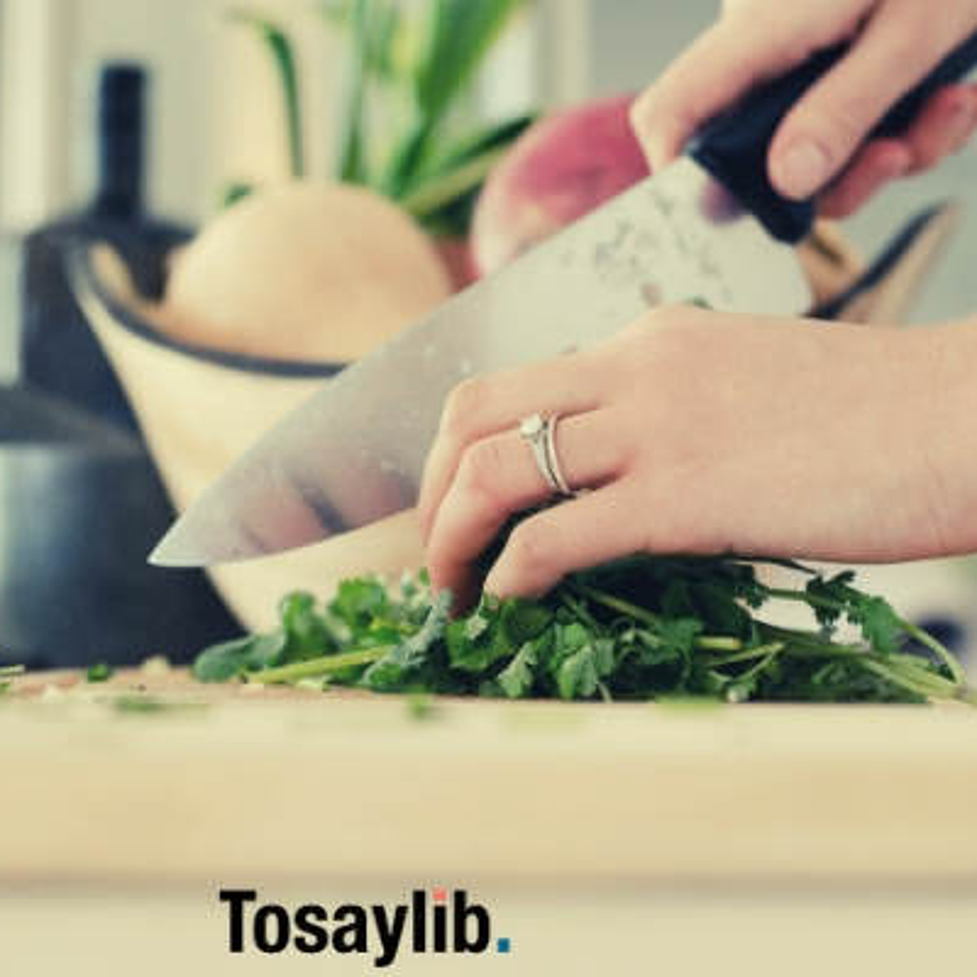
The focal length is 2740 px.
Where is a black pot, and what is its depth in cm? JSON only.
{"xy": [76, 558], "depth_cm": 100.6}
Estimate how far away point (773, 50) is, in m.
0.853
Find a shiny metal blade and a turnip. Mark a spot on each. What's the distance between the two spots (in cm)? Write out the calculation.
Shiny metal blade: pixel (482, 335), depth ≈ 85.3 cm
Turnip: pixel (304, 274), depth ≈ 97.7 cm
Offset in the image plane ≈ 6.5 cm
Depth offset = 97.7 − 85.3 = 12.4 cm
Straight-line distance = √(offset in the image plane² + depth offset²) = √(6.5² + 12.4²) = 14.0 cm
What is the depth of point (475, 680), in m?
0.779
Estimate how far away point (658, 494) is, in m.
0.759
